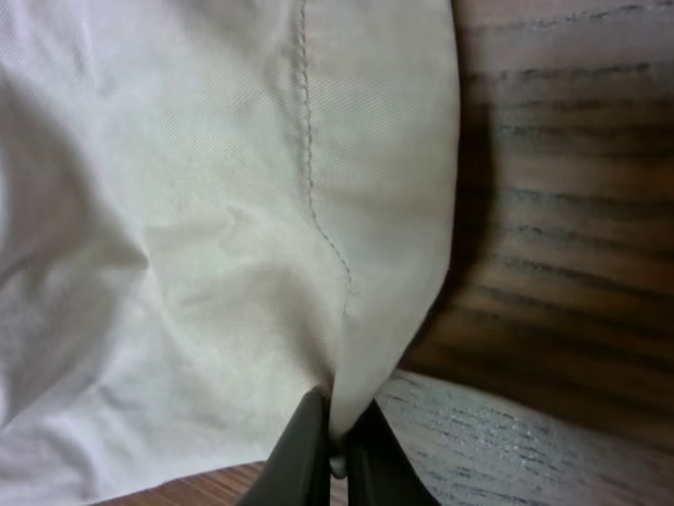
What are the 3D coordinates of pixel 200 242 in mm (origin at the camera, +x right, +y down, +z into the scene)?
(-37, -3, 124)

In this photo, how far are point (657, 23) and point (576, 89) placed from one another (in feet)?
0.047

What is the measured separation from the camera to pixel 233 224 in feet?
0.387

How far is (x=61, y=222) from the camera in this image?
142mm

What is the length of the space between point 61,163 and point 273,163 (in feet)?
0.248

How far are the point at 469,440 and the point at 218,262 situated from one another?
0.076 meters

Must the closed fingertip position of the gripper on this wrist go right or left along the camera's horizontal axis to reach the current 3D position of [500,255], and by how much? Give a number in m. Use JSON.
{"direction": "right", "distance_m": 0.033}

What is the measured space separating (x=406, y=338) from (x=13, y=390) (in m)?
0.146

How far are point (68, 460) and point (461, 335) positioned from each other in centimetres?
15.6

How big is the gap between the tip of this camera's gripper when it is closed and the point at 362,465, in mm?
32

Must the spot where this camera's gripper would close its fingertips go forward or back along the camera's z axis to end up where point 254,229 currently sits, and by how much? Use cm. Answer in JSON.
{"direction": "forward", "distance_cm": 2.1}

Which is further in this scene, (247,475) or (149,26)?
(247,475)

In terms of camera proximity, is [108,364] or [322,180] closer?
[322,180]

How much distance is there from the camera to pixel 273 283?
0.116 m

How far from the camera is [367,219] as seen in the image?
3.94 inches

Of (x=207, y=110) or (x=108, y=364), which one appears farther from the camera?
(x=108, y=364)

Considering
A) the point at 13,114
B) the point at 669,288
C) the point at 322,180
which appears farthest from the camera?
the point at 13,114

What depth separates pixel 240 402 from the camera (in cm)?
12.9

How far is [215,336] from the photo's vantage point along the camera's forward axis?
0.412ft

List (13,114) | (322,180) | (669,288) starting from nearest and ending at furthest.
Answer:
(669,288) → (322,180) → (13,114)

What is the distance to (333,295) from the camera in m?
0.110

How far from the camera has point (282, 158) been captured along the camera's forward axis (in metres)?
0.106

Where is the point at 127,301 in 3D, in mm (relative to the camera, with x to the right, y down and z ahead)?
(-66, 15, 142)

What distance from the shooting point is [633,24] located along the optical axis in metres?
0.073

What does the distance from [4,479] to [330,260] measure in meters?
0.174

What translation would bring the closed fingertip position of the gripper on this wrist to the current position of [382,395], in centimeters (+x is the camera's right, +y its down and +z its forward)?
(1.1, 0.1, 1.8)

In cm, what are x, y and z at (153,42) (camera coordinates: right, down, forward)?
(-4.5, -5.1, 11.1)
